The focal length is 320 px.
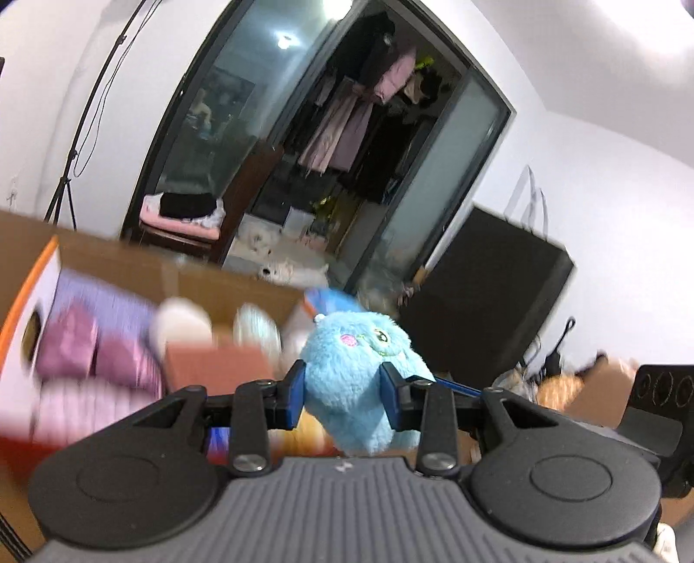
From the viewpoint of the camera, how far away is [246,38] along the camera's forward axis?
1.290m

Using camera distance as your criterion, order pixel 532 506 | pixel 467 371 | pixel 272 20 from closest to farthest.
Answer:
pixel 532 506, pixel 467 371, pixel 272 20

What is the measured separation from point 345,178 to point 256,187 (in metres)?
2.006

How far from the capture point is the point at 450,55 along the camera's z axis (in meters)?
1.897

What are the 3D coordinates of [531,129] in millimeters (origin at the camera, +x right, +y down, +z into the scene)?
(1706, -1468, 2377)

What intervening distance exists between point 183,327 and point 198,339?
0.019m

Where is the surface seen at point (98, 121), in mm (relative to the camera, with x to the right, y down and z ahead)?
(-1181, -795, 1049)

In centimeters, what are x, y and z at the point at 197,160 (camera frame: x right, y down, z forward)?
(-84.2, -72.5, 159.8)

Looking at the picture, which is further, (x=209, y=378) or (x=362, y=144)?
(x=362, y=144)

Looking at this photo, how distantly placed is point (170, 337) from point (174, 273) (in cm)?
8.3

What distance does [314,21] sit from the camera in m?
1.378

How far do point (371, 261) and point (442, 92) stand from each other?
1.759m

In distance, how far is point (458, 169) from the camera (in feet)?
7.830

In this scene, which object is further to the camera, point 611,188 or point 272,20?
point 611,188

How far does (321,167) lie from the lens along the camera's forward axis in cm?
283.3

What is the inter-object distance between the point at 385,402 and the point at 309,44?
78.00 inches

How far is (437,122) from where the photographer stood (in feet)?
6.831

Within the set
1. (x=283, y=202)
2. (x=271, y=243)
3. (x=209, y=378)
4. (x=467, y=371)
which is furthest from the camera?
(x=283, y=202)

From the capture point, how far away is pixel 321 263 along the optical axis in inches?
126.38

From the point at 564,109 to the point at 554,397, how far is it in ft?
8.587

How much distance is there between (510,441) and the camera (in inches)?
2.45

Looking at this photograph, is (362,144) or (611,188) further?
(362,144)

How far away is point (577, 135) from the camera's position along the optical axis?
2.070 metres
